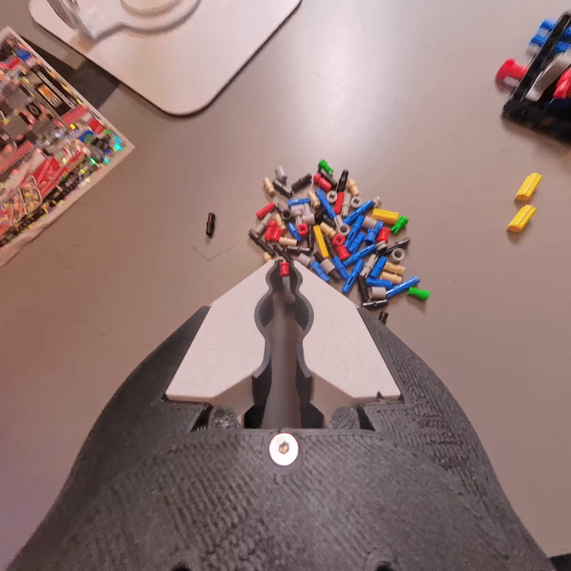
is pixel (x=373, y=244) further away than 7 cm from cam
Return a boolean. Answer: true
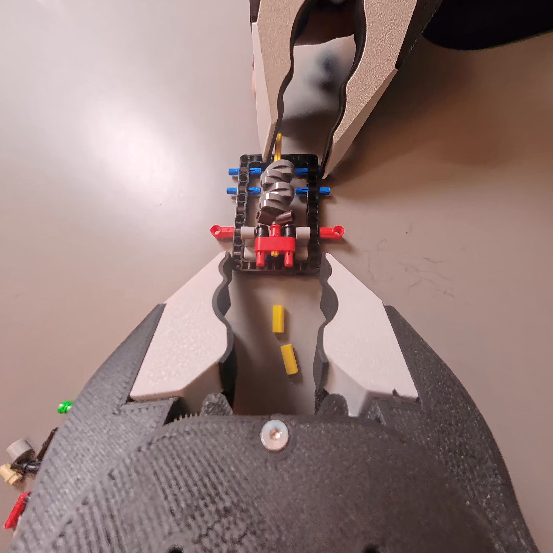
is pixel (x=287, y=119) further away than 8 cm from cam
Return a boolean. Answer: true
